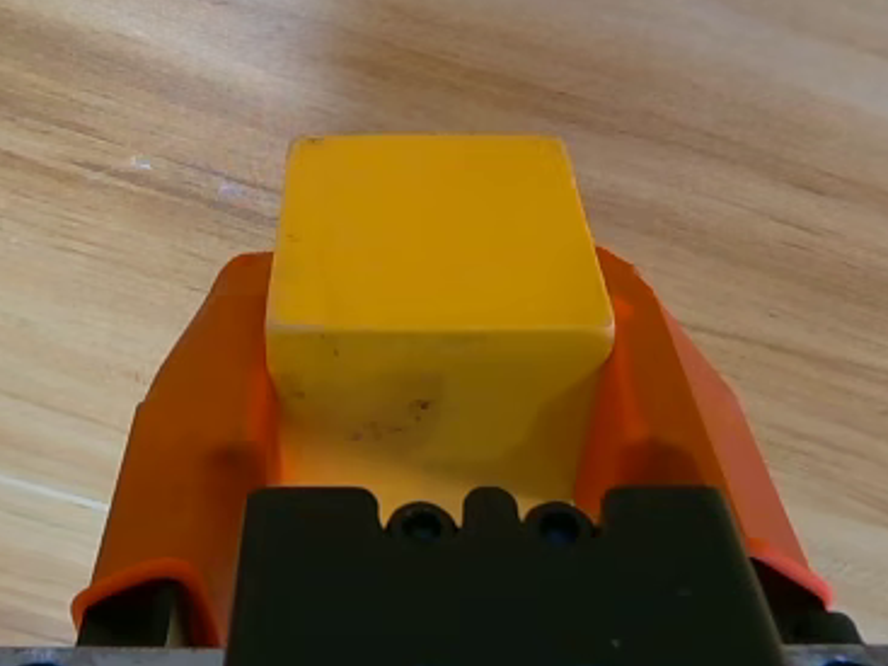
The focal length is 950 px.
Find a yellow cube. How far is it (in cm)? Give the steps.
Pixel: (439, 330)
Endpoints: (267, 324), (610, 324)
Span in pixels = 610 - 267 = 343 px
Actual span ≈ 4.1 cm
Distance from the camera = focal length * actual span / span in pixels = 950 * 4.1 / 343 = 11.4 cm
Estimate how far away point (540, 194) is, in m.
0.130
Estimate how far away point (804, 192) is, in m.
0.180
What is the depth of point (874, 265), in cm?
18.7
